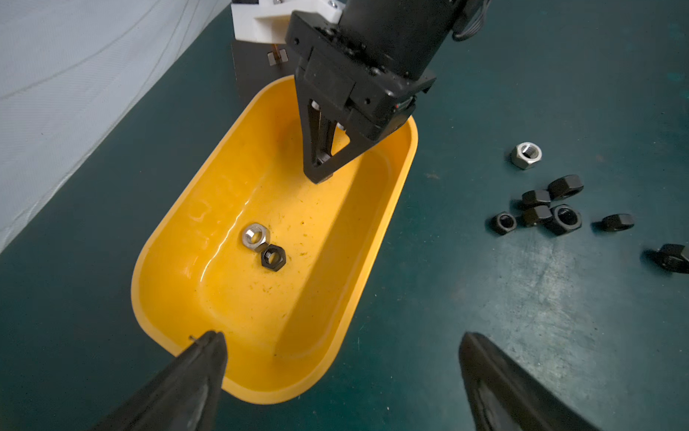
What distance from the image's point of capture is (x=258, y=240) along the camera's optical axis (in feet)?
0.820

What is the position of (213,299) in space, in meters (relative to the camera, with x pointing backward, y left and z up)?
(-0.233, 0.122, -0.072)

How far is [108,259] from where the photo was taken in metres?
0.257

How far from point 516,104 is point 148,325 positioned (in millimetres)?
408

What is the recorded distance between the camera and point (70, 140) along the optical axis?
0.961ft

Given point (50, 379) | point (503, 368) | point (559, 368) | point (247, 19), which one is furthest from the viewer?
point (50, 379)

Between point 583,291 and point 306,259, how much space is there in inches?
9.57

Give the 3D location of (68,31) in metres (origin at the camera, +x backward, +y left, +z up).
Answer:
(-0.262, 0.302, 0.189)

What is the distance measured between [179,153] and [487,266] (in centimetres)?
35.9

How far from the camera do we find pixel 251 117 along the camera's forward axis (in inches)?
9.40

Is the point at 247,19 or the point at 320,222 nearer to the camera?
the point at 247,19

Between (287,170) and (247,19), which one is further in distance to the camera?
(287,170)

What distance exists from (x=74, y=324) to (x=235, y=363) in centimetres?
18.6

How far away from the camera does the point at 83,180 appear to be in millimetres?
296

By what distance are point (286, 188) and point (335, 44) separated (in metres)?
0.168

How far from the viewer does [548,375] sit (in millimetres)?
197

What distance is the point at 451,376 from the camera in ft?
0.658

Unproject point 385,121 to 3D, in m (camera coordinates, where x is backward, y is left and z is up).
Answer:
(-0.126, -0.021, 0.045)

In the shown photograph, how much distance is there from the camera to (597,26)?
1.103 feet

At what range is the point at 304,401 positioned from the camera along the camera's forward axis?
0.660 feet

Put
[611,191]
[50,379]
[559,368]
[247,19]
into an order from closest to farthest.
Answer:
1. [247,19]
2. [559,368]
3. [50,379]
4. [611,191]

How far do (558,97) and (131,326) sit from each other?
51.0 centimetres
